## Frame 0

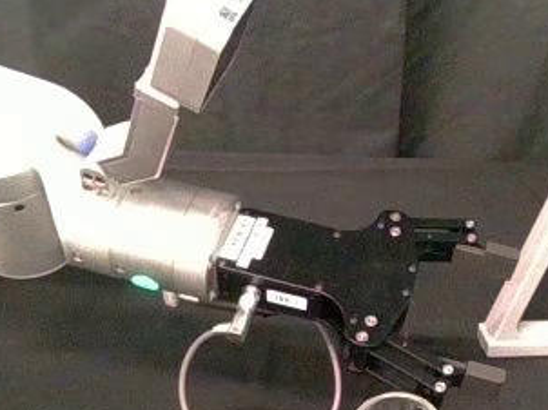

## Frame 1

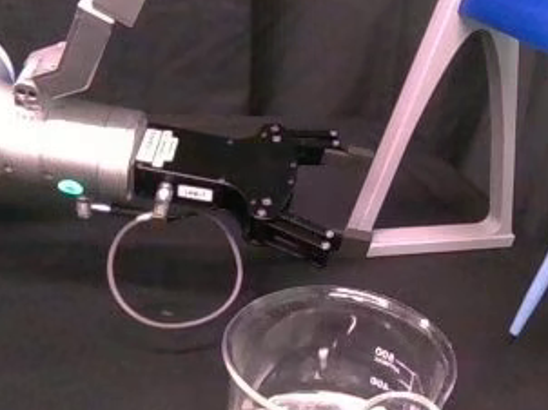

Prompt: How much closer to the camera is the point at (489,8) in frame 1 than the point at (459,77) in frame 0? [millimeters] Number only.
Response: 276

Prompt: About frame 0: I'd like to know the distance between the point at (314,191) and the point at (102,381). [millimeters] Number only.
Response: 339

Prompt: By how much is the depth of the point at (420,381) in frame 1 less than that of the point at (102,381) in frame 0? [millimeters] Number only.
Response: 154

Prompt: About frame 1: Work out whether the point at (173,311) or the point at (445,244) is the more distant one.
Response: point at (445,244)

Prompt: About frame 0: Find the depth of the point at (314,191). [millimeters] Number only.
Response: 729

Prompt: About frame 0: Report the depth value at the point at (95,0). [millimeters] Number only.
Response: 757

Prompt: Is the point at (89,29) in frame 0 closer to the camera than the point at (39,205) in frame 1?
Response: No

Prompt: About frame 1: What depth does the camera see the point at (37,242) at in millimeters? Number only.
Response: 580

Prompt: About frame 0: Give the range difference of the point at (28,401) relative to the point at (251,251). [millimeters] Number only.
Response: 74

